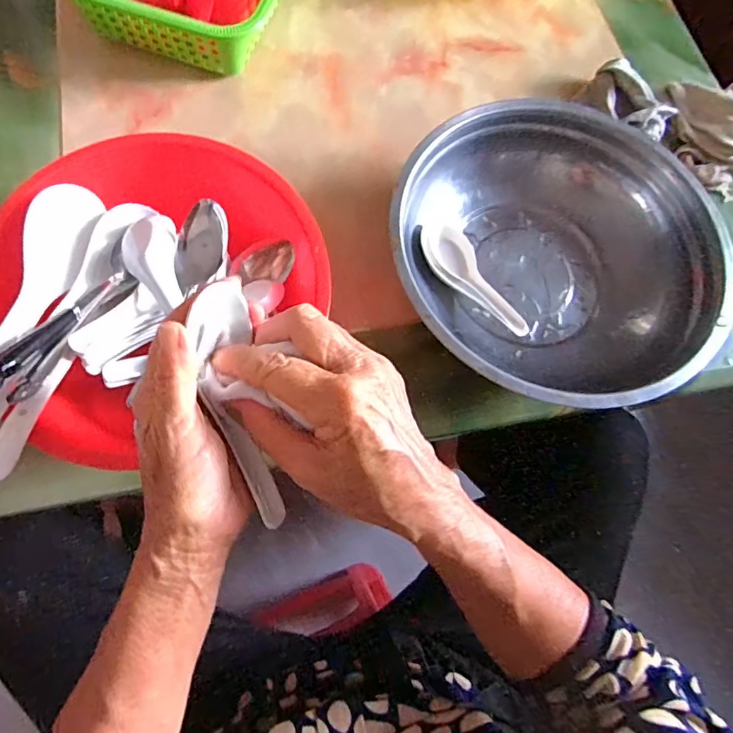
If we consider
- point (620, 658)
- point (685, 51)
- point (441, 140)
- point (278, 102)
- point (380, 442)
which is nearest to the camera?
point (380, 442)

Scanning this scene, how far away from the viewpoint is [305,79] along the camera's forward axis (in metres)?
0.51

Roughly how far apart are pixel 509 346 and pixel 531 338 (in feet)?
0.08

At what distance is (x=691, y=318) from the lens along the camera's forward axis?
0.44m

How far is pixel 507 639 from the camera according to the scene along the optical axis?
1.027 feet

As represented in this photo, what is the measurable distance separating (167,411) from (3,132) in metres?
0.41

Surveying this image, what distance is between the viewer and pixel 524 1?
576 mm

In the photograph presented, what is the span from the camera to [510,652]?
315 millimetres

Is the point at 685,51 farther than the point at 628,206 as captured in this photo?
Yes

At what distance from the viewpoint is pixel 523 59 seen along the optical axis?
558 millimetres

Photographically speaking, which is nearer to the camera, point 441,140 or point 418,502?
point 418,502

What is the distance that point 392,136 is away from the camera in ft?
1.63

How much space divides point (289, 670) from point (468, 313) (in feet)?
1.04

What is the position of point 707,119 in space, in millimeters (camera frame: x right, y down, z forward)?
(325, -241, 526)

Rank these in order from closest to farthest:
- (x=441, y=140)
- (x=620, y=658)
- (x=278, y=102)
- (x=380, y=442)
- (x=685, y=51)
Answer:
(x=380, y=442)
(x=620, y=658)
(x=441, y=140)
(x=278, y=102)
(x=685, y=51)

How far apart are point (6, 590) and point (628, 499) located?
55.3 cm

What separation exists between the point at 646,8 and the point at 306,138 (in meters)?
0.42

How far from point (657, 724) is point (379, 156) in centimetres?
44.5

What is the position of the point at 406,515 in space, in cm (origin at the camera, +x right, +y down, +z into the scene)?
(1.7, 6.8, 25.2)

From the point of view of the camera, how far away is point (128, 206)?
14.99 inches

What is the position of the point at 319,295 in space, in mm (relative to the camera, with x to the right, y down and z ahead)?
(-35, -53, 368)

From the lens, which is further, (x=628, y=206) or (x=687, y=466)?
(x=687, y=466)

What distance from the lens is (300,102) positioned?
0.50 meters
